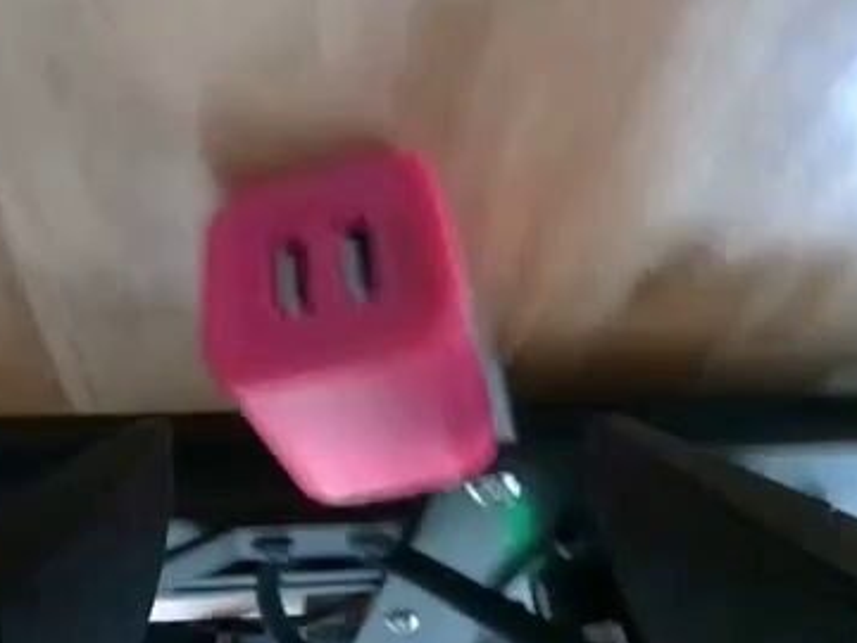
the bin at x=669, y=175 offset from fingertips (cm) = not in frame
